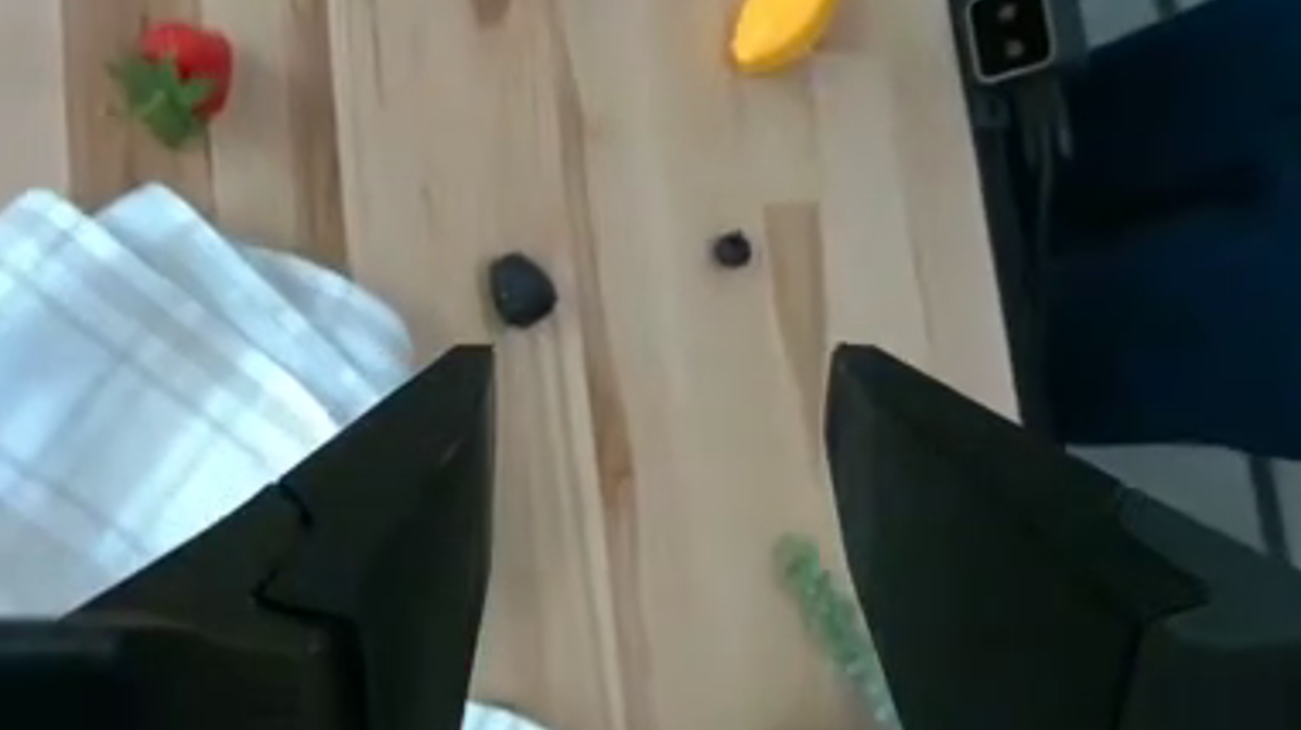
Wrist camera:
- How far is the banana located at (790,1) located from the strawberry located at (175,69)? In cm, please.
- That's roughly 25.2 cm.
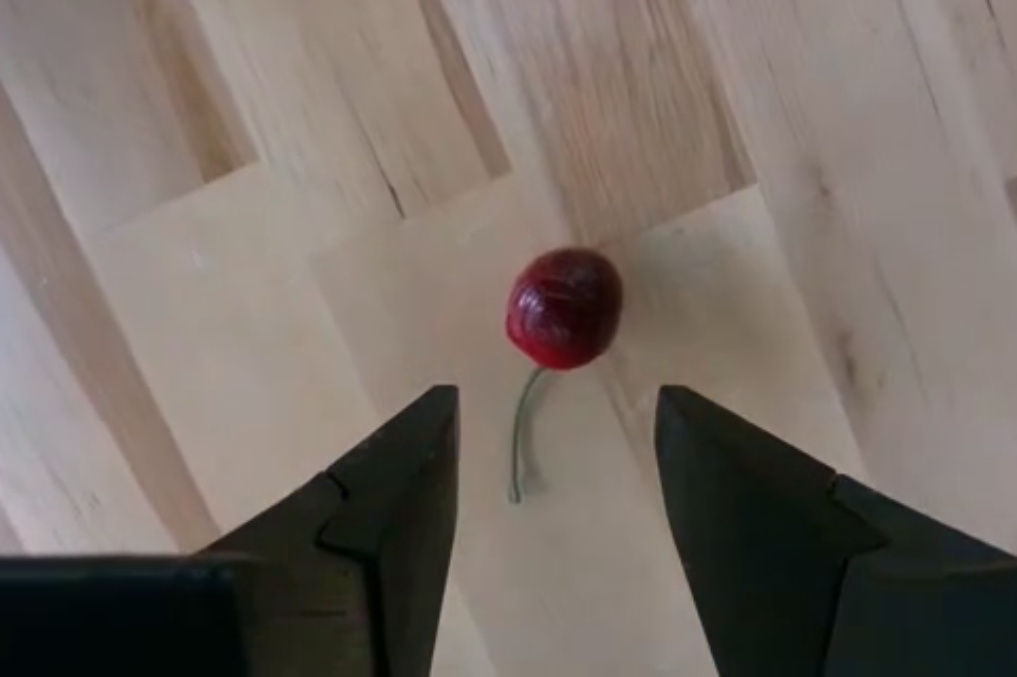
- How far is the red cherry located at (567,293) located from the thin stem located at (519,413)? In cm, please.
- That's roughly 3.5 cm.
